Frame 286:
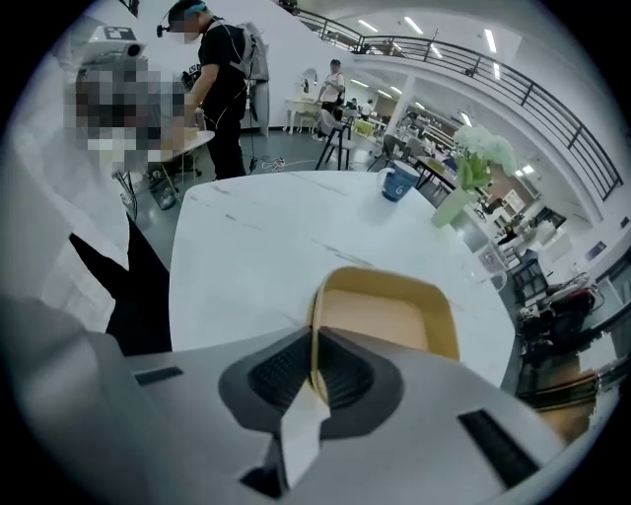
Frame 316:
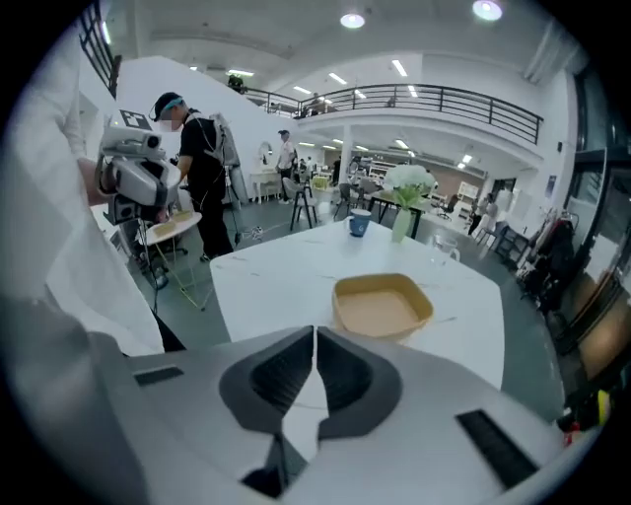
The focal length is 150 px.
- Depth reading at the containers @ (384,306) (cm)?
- about 28.1 centimeters
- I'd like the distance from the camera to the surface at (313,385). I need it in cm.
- about 17.1 centimeters
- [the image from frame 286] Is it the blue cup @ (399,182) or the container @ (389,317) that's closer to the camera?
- the container
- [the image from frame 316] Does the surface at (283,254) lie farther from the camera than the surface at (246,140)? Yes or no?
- no
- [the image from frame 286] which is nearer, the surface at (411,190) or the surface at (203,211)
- the surface at (203,211)
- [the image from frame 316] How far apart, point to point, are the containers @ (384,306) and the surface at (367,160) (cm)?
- about 489.1 centimeters
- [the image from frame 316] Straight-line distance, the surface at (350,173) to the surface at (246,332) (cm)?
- about 492.7 centimeters
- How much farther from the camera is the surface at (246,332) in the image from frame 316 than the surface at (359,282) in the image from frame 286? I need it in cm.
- 7.8 centimeters
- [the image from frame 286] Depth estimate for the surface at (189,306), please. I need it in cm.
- about 15.0 centimeters
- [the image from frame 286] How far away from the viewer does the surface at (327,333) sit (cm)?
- about 9.8 centimeters
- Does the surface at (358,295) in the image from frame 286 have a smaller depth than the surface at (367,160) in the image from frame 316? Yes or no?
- yes
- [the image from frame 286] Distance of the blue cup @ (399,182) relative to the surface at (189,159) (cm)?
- about 252.9 centimeters
